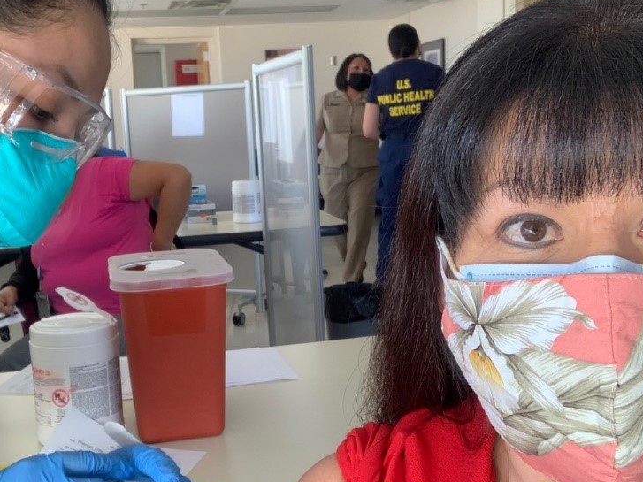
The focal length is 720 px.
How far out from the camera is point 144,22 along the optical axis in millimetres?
9548

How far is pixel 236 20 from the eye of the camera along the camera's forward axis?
10448 millimetres

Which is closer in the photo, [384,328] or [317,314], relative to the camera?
[384,328]

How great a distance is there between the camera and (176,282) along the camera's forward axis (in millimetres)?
1246

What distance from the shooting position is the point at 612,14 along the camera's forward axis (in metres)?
0.85

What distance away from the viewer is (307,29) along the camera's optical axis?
11.2 meters

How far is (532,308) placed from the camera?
80 centimetres

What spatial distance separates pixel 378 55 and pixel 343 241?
6468mm

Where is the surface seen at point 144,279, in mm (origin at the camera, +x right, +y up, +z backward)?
(-307, -67, -1236)

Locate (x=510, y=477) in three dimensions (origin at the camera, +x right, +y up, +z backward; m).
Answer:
(0.24, -0.30, -0.92)

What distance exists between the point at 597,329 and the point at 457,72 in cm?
34

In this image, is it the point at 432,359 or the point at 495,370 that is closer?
the point at 495,370

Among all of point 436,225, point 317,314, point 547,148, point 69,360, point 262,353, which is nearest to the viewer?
point 547,148

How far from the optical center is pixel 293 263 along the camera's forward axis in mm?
3080

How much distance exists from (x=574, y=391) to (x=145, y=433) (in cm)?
81

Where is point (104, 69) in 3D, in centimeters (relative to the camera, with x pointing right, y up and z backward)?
(-32, 25, -104)

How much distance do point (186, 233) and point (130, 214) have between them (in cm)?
95

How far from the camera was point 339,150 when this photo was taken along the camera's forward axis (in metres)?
5.83

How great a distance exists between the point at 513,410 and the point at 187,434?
2.27 ft

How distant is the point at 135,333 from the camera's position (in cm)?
126

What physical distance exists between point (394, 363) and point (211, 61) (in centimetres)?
1064

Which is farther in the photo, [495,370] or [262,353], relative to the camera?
[262,353]

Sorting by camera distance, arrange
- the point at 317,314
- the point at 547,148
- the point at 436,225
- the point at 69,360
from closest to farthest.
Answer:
the point at 547,148
the point at 436,225
the point at 69,360
the point at 317,314
